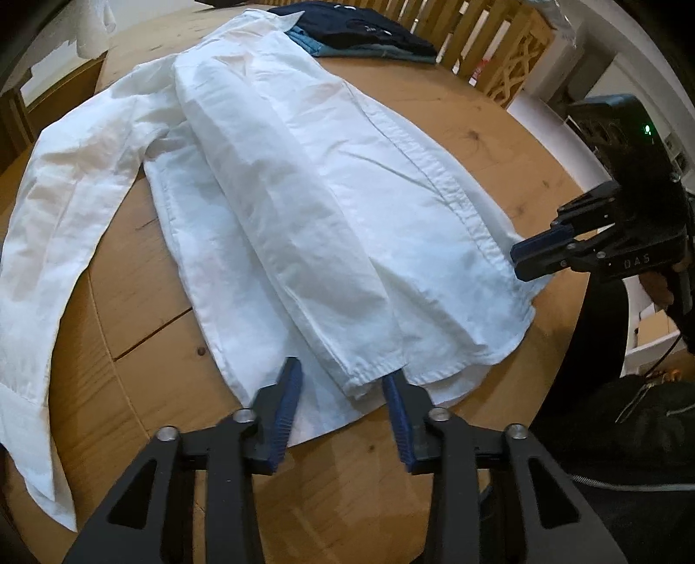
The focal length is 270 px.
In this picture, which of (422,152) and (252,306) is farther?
(422,152)

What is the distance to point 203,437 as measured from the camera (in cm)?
6.8

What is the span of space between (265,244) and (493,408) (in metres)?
0.170

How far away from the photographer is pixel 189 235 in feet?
0.432

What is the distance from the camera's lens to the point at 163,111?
0.483 ft

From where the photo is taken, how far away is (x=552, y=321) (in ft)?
0.602

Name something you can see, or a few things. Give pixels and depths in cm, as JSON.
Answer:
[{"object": "round wooden table", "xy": [491, 143], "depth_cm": 27.6}]

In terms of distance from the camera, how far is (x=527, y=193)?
0.250 metres

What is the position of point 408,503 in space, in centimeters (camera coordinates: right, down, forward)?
(3.6, 11.8, 11.1)

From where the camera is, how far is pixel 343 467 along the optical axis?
4.54 inches

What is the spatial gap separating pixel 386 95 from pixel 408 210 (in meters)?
0.221

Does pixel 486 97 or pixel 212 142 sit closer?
pixel 212 142

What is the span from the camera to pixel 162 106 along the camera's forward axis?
0.146 metres

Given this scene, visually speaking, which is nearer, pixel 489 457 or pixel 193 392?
pixel 489 457

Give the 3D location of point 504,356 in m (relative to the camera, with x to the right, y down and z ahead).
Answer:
(0.096, 0.039, 0.136)

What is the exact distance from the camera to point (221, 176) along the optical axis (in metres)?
0.136

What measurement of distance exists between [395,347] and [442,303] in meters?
0.042
